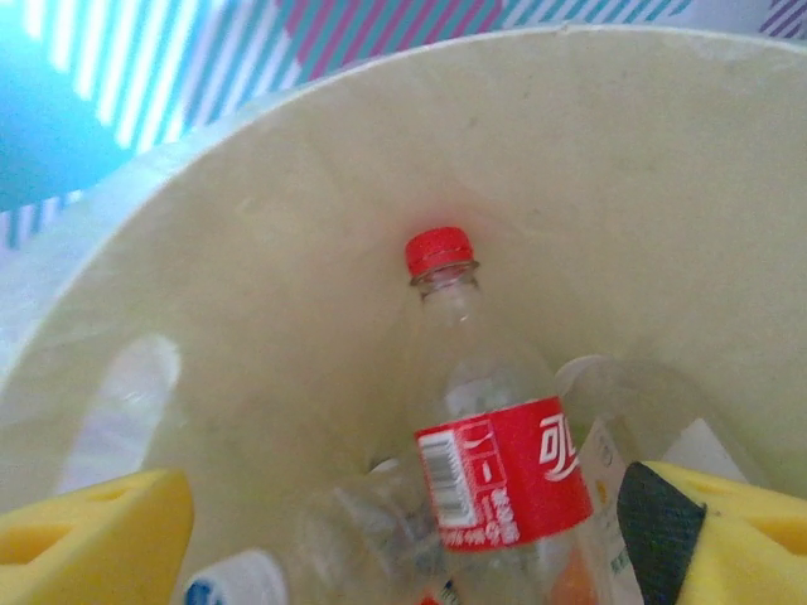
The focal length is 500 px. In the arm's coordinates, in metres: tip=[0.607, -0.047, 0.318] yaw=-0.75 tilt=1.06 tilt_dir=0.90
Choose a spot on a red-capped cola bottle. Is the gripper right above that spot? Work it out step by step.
Red-capped cola bottle: pixel (498, 435)
Going straight down, the gripper lands at: (449, 562)
Gap right in the picture ≈ 0.022 m
Gap up in the picture ≈ 0.038 m
Picture right, in the arm's axes = (cos(yaw), sin(yaw)) = (cos(-0.75), sin(-0.75)) = (0.732, -0.682)
Picture up, in the arm's axes = (-sin(yaw), cos(yaw)) = (0.682, 0.732)
Move = gap right × picture right + gap up × picture up = 0.022 × (0.732, -0.682) + 0.038 × (0.682, 0.732) = (0.042, 0.013) m
Target = tip + move = (0.607, -0.047) + (0.042, 0.013) = (0.649, -0.034) m
Length of the move = √(0.042² + 0.013²) = 0.044 m
Lined up (within 0.02 m)? 0.044 ≥ 0.02, so no
